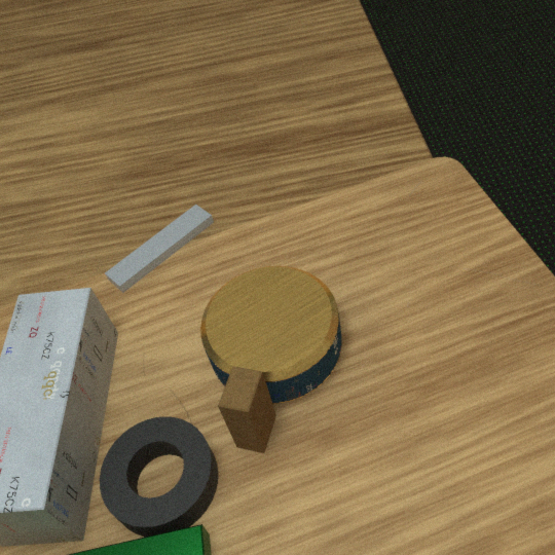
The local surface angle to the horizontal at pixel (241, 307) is 0 deg.
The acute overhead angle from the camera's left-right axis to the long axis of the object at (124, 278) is 45 deg.
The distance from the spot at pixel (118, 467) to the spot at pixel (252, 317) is 11.3cm.
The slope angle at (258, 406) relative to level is 90 deg.
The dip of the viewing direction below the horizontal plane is 51 deg.
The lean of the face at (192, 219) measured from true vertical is 90 deg.
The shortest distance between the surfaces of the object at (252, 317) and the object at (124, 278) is 7.5cm.
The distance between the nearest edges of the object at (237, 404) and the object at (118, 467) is 1.4cm.
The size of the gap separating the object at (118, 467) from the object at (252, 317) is 3.3cm.
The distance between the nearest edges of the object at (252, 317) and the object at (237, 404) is 0.4cm.
